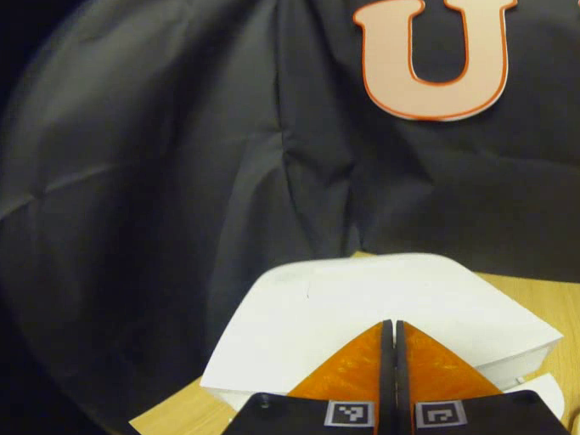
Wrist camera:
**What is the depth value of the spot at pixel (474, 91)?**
12.9 inches

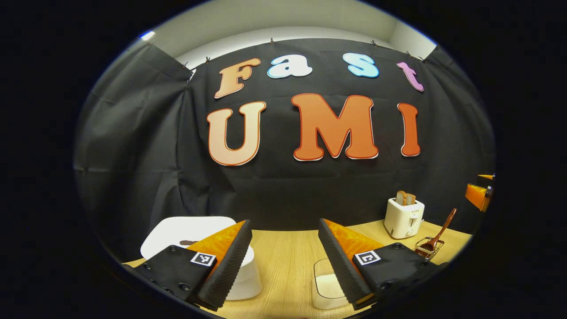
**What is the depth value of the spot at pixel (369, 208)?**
20.3 inches

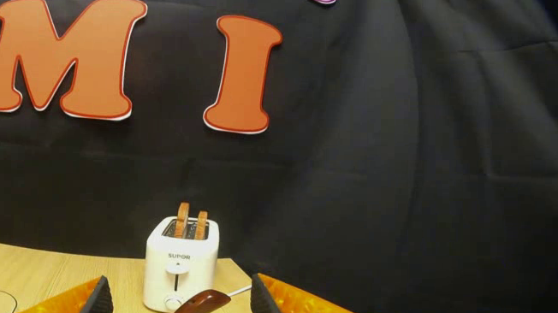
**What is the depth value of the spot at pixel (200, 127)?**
22.6 inches

